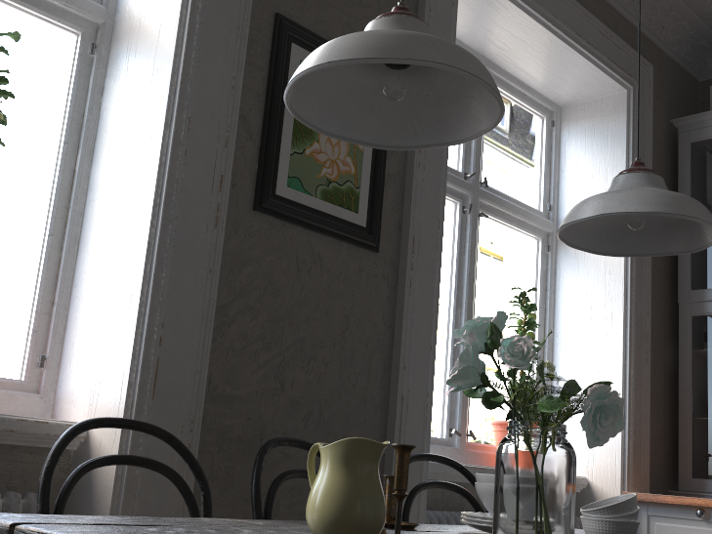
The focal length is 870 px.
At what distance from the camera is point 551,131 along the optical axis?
4457mm

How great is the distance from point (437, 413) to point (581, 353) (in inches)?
204

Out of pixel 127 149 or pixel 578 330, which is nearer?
pixel 127 149

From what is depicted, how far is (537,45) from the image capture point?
12.7 ft

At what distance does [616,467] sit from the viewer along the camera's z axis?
12.6 feet

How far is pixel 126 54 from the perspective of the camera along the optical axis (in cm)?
251

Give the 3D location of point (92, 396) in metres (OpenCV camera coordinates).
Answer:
(-0.68, 0.33, 2.22)

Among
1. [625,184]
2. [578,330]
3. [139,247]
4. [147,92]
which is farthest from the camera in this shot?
[578,330]

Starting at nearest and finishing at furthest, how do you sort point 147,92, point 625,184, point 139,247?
point 625,184
point 139,247
point 147,92

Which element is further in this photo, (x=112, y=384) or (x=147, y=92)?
(x=147, y=92)

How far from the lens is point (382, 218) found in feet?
9.36

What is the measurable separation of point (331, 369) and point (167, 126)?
0.87 metres

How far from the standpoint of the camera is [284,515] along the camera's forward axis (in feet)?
7.96

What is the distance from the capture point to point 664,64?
15.1 feet

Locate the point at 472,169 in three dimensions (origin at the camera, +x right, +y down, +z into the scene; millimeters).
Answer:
(521, -438, 3892)

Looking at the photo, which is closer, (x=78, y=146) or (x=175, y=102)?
(x=175, y=102)

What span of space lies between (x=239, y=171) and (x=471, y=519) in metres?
1.14

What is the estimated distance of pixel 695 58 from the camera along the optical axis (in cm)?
484

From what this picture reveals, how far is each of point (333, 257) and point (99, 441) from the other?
0.91m

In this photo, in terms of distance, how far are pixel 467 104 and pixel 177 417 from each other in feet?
3.64

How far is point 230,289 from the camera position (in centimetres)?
237

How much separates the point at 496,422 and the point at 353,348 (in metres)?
1.25

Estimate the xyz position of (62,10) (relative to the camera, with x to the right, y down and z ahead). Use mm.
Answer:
(-858, -749, 2528)
